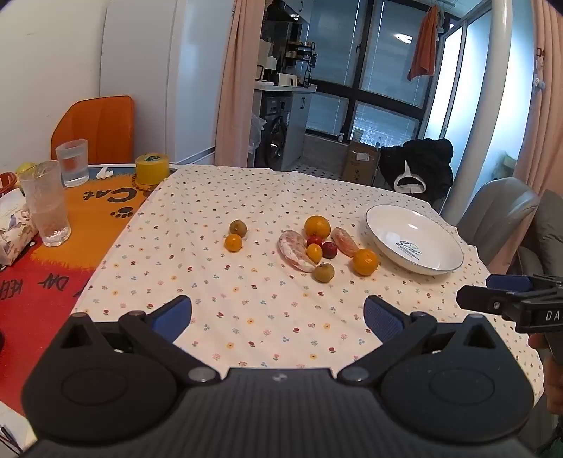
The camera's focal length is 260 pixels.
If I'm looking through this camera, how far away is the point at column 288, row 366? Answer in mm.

242

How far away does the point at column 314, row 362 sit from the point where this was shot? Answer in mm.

249

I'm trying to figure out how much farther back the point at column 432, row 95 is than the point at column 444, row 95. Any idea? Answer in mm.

376

